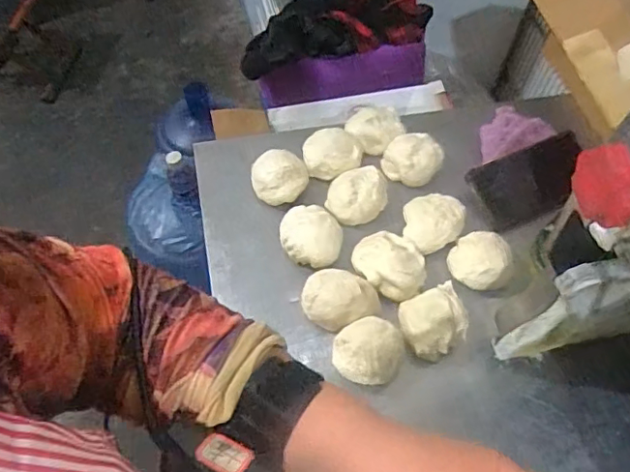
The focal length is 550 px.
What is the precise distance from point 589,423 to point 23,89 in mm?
1790

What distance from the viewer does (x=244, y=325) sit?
338 mm

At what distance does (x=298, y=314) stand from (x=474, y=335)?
0.618 feet

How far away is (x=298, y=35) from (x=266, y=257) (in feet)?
1.709

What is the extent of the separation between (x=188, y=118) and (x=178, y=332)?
3.196ft

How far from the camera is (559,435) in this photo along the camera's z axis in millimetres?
527

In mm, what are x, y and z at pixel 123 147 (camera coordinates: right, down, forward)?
(-615, -284, 1749)

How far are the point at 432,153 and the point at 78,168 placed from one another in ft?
4.850

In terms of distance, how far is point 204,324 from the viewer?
1.088ft

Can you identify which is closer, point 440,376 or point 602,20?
point 440,376

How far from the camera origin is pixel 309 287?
0.567 meters

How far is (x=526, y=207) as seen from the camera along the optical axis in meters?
0.716

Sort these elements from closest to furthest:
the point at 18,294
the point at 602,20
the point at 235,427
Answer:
the point at 18,294
the point at 235,427
the point at 602,20

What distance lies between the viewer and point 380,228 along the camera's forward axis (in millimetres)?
641

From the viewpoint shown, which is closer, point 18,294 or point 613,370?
point 18,294

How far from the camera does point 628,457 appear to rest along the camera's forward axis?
1.728 feet

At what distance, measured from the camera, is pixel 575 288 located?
41.9 centimetres

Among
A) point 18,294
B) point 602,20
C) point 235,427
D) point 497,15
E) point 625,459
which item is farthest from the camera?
point 497,15

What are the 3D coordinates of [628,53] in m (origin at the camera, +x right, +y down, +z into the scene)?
(0.298, -0.173, 0.522)

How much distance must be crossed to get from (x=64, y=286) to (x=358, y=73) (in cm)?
82.9

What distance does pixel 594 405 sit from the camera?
1.793ft

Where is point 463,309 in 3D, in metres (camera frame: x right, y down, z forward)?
(0.153, 0.076, 0.565)
